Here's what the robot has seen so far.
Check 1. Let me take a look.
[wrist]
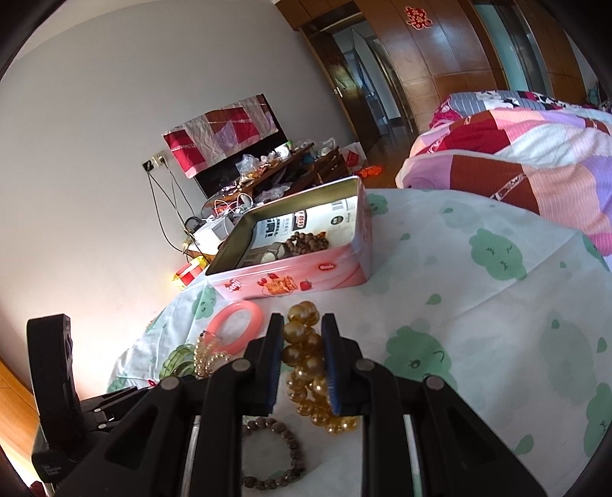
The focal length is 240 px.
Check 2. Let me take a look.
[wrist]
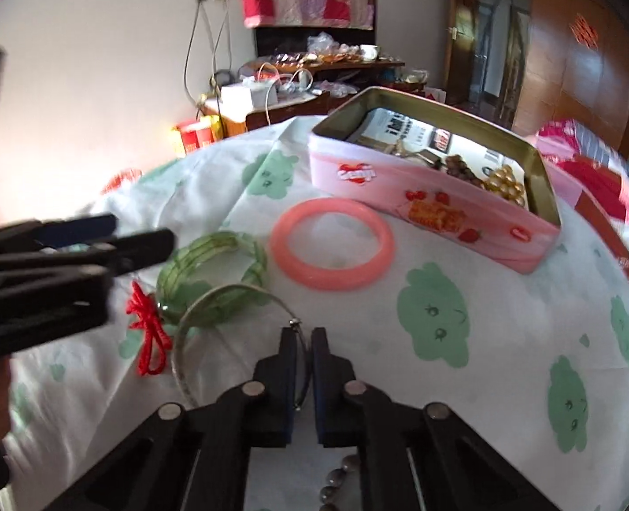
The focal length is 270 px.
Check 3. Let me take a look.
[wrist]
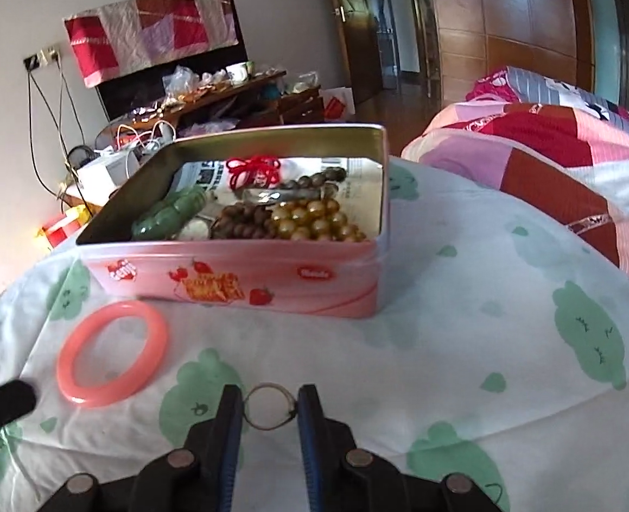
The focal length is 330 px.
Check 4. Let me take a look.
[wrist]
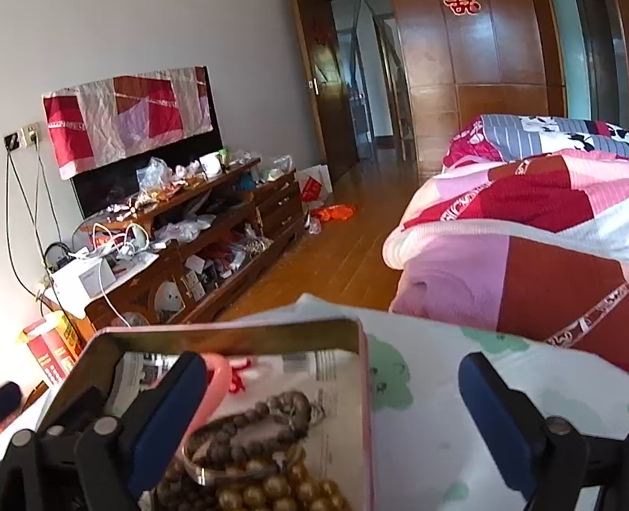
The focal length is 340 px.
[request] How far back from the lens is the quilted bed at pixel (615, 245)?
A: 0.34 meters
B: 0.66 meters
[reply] A
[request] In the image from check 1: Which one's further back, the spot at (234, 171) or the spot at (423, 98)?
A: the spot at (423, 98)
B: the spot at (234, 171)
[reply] A
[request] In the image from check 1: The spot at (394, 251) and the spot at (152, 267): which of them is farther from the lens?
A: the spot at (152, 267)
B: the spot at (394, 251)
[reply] A
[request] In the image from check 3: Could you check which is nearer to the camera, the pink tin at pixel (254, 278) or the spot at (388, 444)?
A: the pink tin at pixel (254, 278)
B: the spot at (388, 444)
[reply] B
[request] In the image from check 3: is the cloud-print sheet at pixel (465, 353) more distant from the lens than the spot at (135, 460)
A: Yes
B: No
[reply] A
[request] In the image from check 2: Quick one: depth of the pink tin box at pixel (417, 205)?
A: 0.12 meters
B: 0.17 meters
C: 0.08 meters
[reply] B
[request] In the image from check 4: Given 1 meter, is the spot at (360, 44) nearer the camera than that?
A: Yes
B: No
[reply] B
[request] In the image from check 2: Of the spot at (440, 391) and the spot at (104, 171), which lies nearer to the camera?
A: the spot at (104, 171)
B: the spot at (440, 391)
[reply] B
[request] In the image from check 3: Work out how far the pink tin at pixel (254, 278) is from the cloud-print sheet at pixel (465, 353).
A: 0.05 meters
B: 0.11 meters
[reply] B
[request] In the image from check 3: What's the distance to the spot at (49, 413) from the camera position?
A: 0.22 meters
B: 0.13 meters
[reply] B
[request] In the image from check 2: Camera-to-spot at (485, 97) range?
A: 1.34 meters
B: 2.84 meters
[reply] B
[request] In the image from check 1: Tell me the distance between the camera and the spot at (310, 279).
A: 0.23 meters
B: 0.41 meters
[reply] A
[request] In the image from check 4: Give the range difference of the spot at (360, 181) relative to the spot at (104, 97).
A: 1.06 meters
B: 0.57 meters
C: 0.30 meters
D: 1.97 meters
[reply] D
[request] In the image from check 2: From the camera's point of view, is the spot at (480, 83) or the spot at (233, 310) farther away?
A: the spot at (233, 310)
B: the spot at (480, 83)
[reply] B
